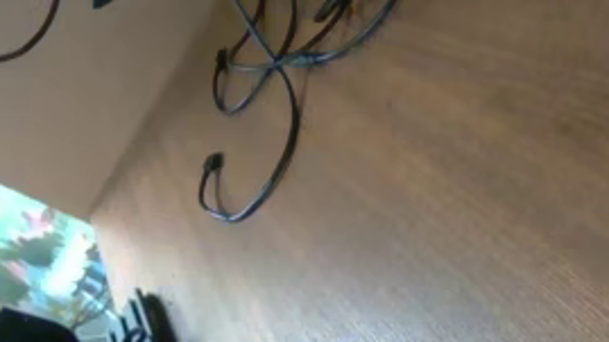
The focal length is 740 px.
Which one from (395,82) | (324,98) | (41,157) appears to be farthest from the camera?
(41,157)

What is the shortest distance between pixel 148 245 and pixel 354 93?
341 millimetres

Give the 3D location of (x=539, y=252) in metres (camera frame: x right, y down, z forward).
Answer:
(0.127, 0.043, 0.382)

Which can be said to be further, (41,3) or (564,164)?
(41,3)

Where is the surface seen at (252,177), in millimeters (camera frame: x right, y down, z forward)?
(-47, 8, 709)

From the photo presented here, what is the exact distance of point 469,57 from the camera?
51.7 centimetres

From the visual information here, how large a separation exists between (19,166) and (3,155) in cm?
2.5

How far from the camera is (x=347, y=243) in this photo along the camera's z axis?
1.745 ft

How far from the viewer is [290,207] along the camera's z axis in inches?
24.43

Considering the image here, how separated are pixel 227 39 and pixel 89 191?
1.059 feet

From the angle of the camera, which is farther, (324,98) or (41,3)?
(41,3)

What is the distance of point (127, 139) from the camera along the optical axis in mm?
1086

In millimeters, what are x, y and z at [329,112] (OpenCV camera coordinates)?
(23, -49, 648)

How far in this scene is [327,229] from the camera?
0.56 m

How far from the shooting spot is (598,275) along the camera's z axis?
34.4 centimetres

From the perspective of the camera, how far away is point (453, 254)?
0.44 m

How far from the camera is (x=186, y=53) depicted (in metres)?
1.05

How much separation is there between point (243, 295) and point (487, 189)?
0.845 feet

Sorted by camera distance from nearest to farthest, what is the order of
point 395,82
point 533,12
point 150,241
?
point 533,12, point 395,82, point 150,241

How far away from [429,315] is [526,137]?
0.12 m

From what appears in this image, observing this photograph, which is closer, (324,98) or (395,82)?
(395,82)

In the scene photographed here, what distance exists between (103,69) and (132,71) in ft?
0.12

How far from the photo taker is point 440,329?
415 millimetres
